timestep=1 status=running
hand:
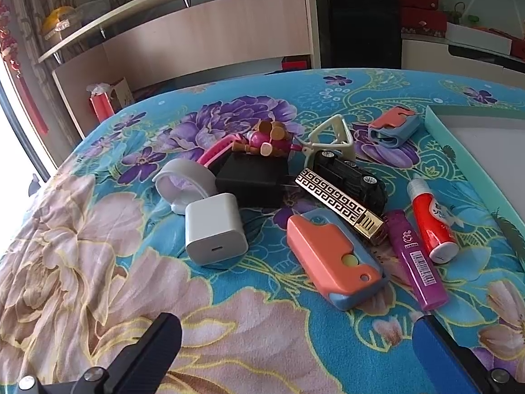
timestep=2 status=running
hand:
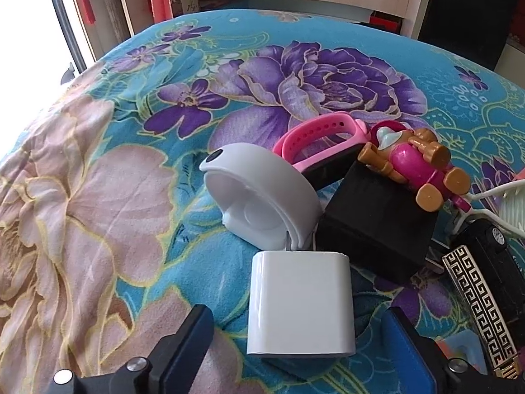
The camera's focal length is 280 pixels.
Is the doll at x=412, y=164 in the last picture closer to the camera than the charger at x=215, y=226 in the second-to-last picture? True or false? True.
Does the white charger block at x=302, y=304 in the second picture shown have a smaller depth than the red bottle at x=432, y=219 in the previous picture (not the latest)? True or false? True.
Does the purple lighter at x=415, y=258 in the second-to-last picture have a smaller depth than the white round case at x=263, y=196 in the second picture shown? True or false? False.
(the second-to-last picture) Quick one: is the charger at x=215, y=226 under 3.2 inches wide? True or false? True.
